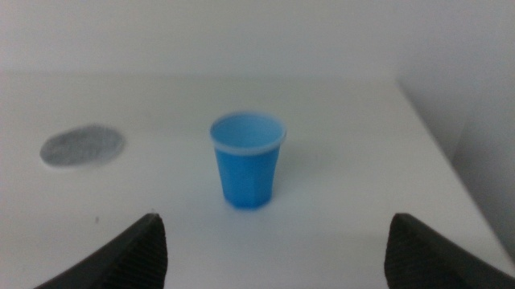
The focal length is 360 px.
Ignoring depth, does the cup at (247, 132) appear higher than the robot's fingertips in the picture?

Yes

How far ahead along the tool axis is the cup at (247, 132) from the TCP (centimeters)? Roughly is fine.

23 centimeters

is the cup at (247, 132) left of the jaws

Yes

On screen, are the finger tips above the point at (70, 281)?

Yes

